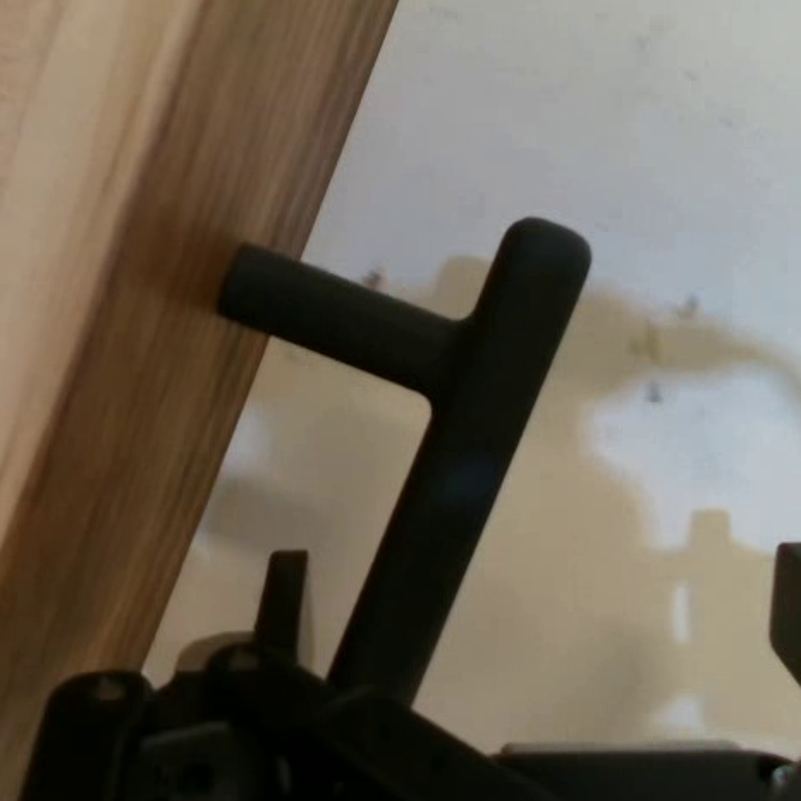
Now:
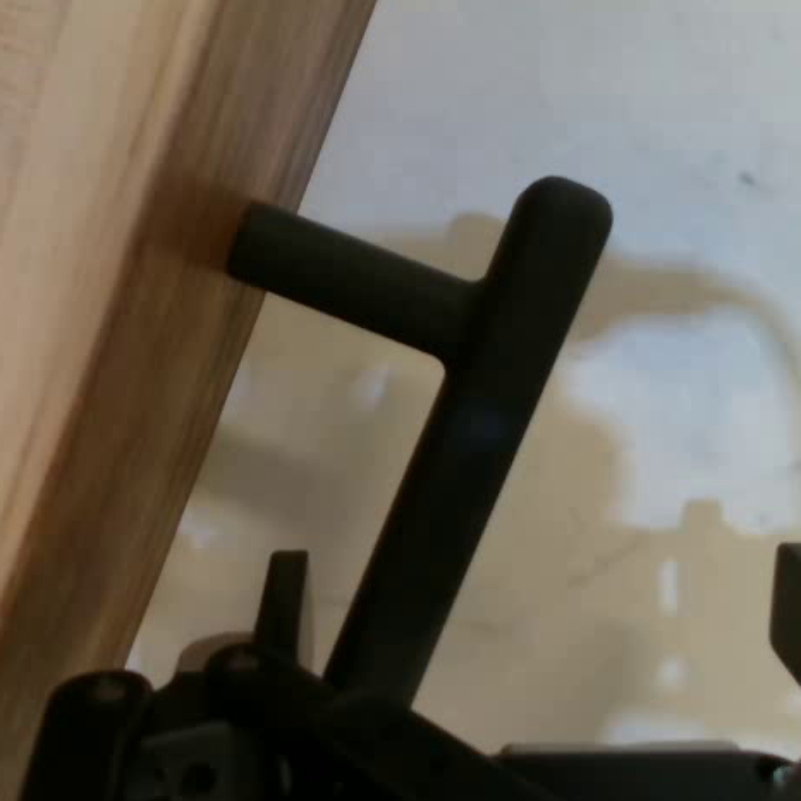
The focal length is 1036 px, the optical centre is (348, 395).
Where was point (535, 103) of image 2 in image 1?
out of view
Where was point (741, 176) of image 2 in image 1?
out of view
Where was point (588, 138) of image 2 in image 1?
out of view
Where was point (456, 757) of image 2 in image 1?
on the gripper
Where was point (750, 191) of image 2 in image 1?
out of view
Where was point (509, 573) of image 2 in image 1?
out of view
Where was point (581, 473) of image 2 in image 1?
out of view
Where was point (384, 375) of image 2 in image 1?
hidden
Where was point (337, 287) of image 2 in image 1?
moved
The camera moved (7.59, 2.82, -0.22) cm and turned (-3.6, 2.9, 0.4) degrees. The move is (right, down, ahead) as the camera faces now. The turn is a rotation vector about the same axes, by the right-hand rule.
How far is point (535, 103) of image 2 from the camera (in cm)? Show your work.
Match in image 1: out of view, so can't triangulate
Estimated depth ≈ 23.1 cm
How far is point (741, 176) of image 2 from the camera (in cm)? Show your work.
Match in image 1: out of view, so can't triangulate
Estimated depth ≈ 22.7 cm
